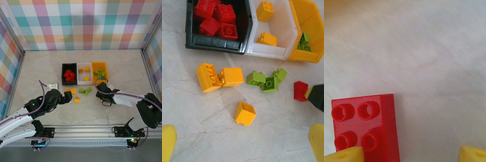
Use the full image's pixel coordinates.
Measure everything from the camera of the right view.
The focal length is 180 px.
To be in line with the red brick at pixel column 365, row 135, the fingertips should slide 0.9 in left.
